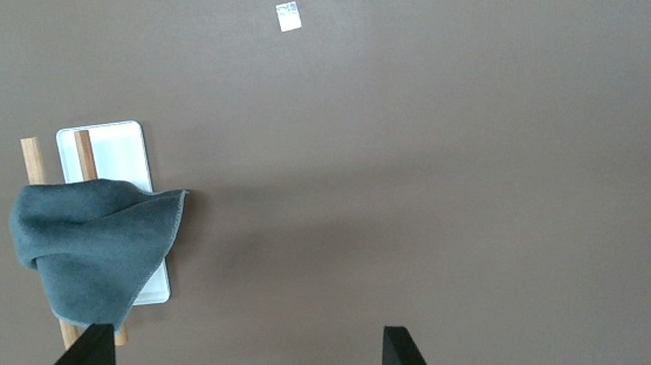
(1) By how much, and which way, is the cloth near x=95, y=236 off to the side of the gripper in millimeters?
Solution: 174 left
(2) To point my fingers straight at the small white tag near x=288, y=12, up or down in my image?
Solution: up
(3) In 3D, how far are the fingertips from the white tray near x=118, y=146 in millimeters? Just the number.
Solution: 444
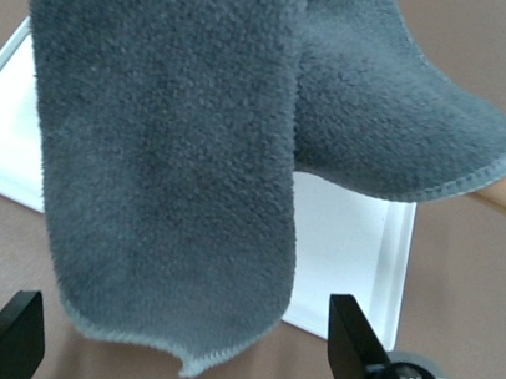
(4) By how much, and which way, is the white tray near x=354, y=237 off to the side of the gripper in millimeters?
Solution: 83 right
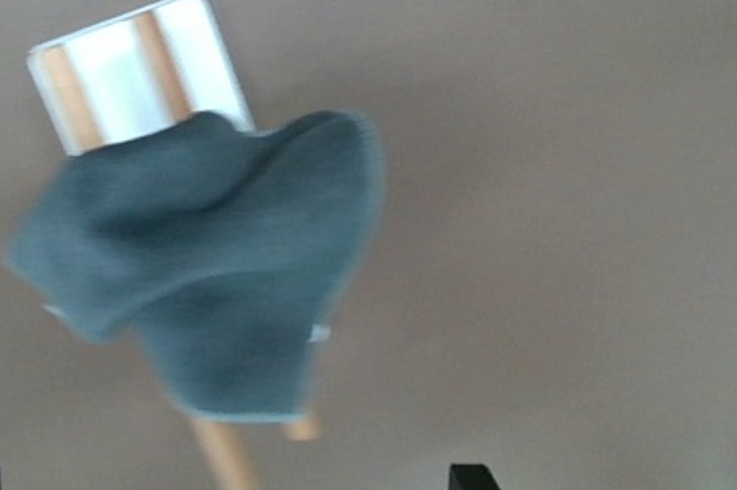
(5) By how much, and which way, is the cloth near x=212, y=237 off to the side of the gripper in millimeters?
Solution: 19 left
